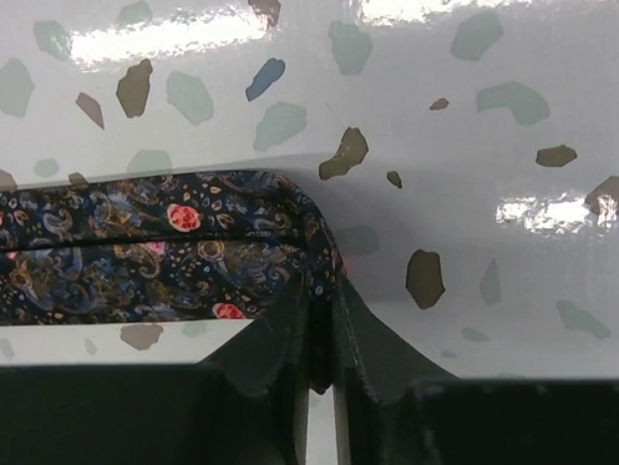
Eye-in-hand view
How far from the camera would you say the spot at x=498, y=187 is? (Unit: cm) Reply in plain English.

In this image, the depth of the spot at x=498, y=187 is roughly 14.1cm.

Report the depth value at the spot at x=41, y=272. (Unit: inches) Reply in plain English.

From the lens, the spot at x=41, y=272 is about 7.3in away.

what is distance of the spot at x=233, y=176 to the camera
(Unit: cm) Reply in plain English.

The camera sees the spot at x=233, y=176 at a depth of 15.9cm.

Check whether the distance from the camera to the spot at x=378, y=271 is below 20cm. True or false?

True

